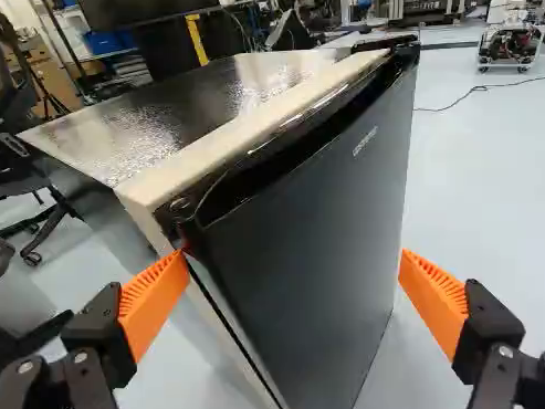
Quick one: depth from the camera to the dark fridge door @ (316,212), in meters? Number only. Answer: 0.270
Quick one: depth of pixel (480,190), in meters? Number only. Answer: 1.209
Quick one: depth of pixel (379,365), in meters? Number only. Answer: 0.735
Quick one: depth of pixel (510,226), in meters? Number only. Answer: 1.013
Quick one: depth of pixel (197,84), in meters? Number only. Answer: 0.436
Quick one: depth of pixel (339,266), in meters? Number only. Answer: 0.366
